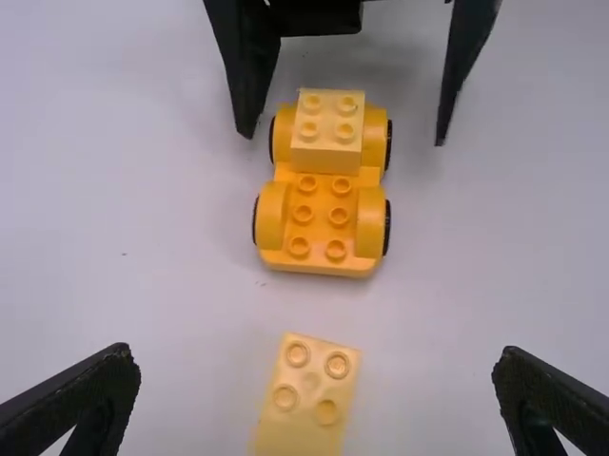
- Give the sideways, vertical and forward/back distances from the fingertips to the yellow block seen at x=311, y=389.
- Left 0.1 cm, then down 4.1 cm, then forward 2.8 cm.
